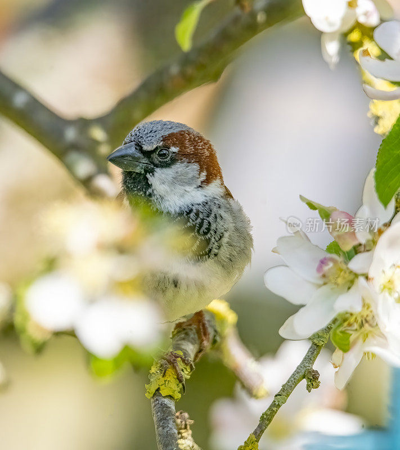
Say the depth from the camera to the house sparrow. 28.2 cm
